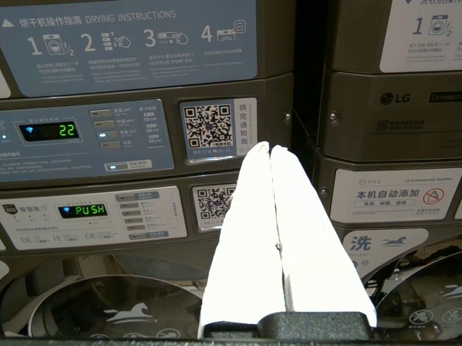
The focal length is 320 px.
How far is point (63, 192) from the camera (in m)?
0.47
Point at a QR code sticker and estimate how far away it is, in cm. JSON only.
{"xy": [207, 118], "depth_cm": 42.3}
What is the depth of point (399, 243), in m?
0.57
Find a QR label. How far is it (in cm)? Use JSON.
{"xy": [211, 196], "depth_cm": 49.7}
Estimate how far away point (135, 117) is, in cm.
40.7
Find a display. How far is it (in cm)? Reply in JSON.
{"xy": [51, 131], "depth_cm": 41.1}
